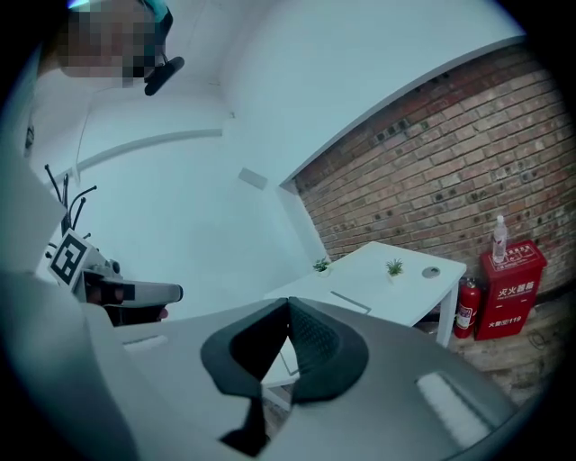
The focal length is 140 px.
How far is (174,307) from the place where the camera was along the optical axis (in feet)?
1.93

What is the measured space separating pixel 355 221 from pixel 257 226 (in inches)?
28.48

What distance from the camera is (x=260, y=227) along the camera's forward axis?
1.06 m

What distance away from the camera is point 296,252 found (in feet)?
3.67

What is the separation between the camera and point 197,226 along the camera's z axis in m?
0.80

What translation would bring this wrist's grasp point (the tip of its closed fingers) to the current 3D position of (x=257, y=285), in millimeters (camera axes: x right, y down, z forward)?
(-209, 362, 815)

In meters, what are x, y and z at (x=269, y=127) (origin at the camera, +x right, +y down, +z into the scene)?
(-0.140, -0.767, 0.897)

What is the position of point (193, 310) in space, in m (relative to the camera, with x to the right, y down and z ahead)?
(-0.570, 0.494, 0.648)

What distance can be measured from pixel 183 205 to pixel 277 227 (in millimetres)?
733

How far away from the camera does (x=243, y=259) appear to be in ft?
3.01

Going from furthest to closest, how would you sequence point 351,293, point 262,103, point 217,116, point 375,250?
point 217,116 → point 262,103 → point 375,250 → point 351,293

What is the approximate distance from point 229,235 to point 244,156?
0.73 meters

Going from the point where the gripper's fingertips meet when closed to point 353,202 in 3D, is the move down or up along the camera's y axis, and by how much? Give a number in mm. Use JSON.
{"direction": "up", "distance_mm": 226}

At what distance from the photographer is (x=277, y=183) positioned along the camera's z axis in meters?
1.05

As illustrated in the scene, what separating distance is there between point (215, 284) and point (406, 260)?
3.396 ft

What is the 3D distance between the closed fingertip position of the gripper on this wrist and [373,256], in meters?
0.72

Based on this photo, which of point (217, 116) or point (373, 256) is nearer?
point (373, 256)

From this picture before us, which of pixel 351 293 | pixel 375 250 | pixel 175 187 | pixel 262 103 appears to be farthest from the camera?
pixel 262 103

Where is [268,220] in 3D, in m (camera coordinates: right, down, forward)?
(-0.160, -0.065, 1.116)

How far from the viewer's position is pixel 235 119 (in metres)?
1.11

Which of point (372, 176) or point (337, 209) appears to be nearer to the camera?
point (372, 176)

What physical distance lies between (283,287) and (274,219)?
0.57 m

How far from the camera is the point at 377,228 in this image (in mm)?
786

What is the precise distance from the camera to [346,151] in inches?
29.86

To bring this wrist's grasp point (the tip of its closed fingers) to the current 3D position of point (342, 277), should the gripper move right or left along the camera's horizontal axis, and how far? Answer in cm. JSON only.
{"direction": "right", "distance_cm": 27.3}

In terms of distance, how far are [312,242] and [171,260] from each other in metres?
1.02

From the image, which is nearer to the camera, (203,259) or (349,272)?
(349,272)
